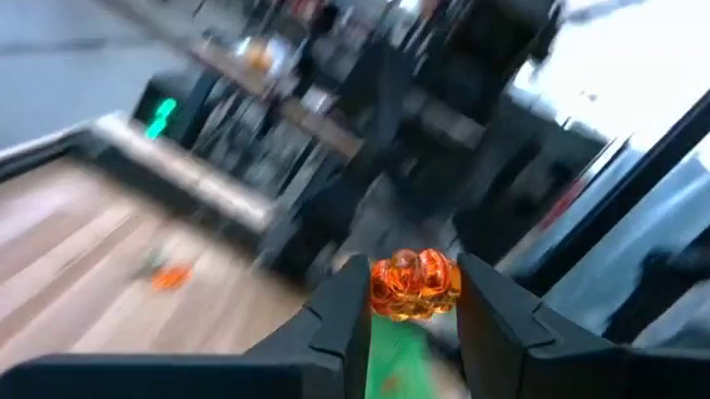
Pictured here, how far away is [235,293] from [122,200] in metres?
0.209

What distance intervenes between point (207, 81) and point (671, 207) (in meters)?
2.491

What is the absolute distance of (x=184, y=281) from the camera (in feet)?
1.742

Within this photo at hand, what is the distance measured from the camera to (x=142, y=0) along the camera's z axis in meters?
4.566

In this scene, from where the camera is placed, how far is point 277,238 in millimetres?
690

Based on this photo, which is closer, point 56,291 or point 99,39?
point 56,291

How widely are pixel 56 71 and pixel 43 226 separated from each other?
2.580m

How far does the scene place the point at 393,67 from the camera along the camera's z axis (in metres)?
0.231

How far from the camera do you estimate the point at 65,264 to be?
44.8cm

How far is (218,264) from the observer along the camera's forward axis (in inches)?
23.44

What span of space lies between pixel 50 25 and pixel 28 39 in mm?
406

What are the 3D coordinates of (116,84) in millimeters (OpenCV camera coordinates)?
(-1604, -778, 2796)

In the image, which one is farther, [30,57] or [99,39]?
[99,39]

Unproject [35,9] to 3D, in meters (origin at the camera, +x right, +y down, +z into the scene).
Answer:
(-2.221, -1.325, 2.923)

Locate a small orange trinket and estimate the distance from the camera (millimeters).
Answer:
(412, 286), 93 millimeters

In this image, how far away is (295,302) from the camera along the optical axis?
0.629m

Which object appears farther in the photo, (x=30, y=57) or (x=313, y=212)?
(x=30, y=57)

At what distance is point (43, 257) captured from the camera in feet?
1.439
